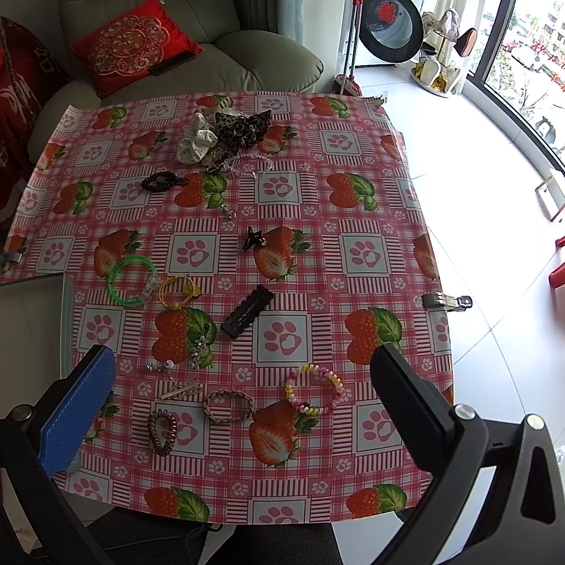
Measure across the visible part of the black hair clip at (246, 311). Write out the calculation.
Actual size ≈ 7.9 cm
Endpoints: (226, 333), (268, 290)
Apparent size = sqrt((268 - 226)^2 + (333 - 290)^2) = 60 px
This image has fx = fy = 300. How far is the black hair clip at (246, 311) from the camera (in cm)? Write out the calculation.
Distance = focal length * actual size / apparent size = 300 * 7.9 / 60 = 39.5 cm
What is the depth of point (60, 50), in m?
1.146
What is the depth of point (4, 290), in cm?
40.6
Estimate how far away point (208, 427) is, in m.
0.333
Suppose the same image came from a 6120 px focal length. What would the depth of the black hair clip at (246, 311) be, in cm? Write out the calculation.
Distance = focal length * actual size / apparent size = 6120 * 7.9 / 60 = 805.8 cm
